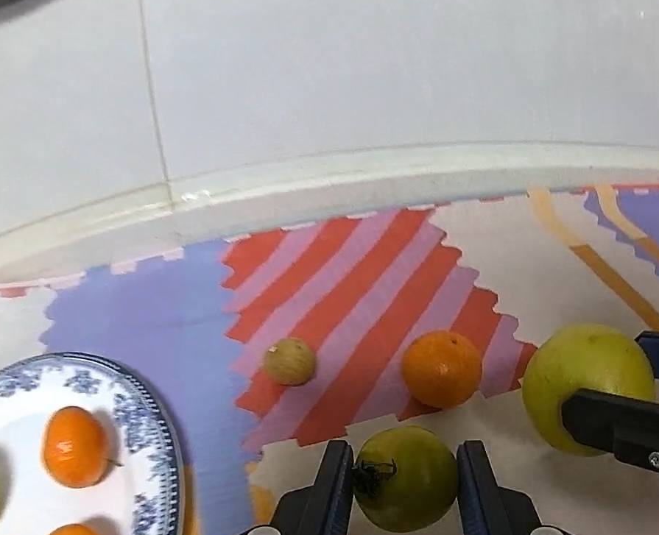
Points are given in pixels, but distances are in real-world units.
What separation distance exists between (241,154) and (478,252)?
0.202 metres

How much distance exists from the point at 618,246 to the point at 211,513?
39.0 cm

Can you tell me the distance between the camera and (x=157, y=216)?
338mm

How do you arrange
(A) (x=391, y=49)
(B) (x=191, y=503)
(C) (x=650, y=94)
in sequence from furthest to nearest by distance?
1. (C) (x=650, y=94)
2. (A) (x=391, y=49)
3. (B) (x=191, y=503)

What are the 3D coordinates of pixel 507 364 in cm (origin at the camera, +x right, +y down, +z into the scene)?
(10.6, 5.7, 25.1)

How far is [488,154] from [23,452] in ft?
1.399

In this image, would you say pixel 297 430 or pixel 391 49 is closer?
pixel 297 430

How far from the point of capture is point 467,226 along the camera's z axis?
373 mm

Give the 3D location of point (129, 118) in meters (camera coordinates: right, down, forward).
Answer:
(-0.150, -0.114, 0.301)

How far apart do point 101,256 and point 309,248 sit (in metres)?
0.173

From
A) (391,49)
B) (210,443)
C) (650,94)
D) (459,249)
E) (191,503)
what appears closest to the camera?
(191,503)

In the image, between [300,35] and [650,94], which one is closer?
[300,35]

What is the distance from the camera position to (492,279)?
1.043ft

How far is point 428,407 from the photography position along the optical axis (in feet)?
0.754

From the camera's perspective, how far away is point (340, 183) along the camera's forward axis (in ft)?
1.185

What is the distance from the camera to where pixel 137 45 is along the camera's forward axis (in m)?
0.272

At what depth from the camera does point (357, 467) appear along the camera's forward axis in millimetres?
109

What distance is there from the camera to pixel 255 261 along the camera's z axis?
346mm

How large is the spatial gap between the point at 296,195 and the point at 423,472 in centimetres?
28.2

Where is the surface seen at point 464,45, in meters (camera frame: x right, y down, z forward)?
(0.100, -0.184, 0.325)

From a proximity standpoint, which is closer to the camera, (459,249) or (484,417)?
(484,417)

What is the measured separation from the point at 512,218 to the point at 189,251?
0.276 m

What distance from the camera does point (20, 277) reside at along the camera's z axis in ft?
1.061
